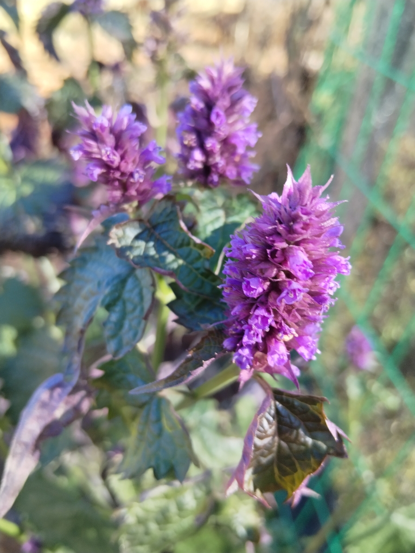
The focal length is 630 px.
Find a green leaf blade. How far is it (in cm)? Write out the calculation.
Position in the image: (158, 443)
Edge pixels: (156, 477), (165, 398)
Span in pixels = √((165 − 156)² + (477 − 398)²) = 80 px
Real span ≈ 2.2 cm
Depth = focal length × real span / span in pixels = 630 × 2.2 / 80 = 17.3 cm
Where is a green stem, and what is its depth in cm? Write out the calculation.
Position in the image: (162, 107)
Edge pixels: (162, 146), (163, 62)
Span in pixels = √((163 − 162)² + (146 − 62)²) = 84 px
Real span ≈ 3.3 cm
Depth = focal length × real span / span in pixels = 630 × 3.3 / 84 = 24.8 cm
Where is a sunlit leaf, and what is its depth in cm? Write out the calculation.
Position in the image: (285, 444)
Edge pixels: (246, 490), (324, 398)
Span in pixels = √((324 − 246)² + (490 − 398)²) = 121 px
Real span ≈ 2.8 cm
Depth = focal length × real span / span in pixels = 630 × 2.8 / 121 = 14.6 cm
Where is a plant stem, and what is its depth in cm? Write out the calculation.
Position in the image: (160, 336)
Edge pixels: (156, 371), (164, 303)
Span in pixels = √((164 − 156)² + (371 − 303)²) = 68 px
Real span ≈ 2.1 cm
Depth = focal length × real span / span in pixels = 630 × 2.1 / 68 = 19.5 cm
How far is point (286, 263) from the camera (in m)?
0.13
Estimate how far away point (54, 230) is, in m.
0.27
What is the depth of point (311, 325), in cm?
14.3
